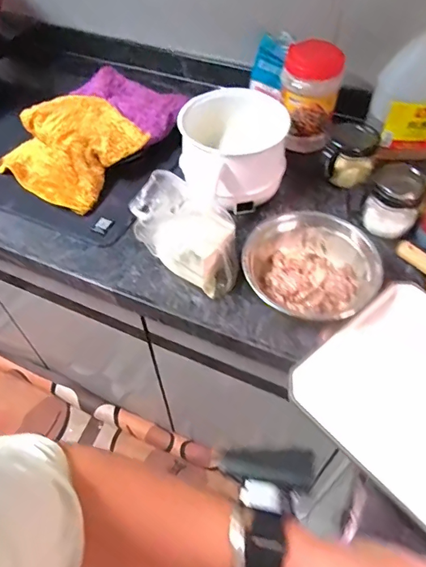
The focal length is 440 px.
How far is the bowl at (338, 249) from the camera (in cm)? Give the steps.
Opposite edges: (241, 267), (383, 267)
Physical span ≈ 19.8 cm
Span in the image = 383 - 241 = 142 px
Depth = focal length × physical span / span in the image = 440 × 19.8 / 142 = 61.4 cm
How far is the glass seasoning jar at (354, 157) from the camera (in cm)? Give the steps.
Opposite edges: (349, 118), (349, 188)
Physical span ≈ 11.6 cm
Span in the image = 188 - 118 = 70 px
Depth = focal length × physical span / span in the image = 440 × 11.6 / 70 = 72.9 cm
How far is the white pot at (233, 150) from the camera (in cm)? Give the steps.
Opposite edges: (235, 87), (235, 212)
Physical span ≈ 19.6 cm
Span in the image = 212 - 87 = 125 px
Depth = focal length × physical span / span in the image = 440 × 19.6 / 125 = 69.0 cm
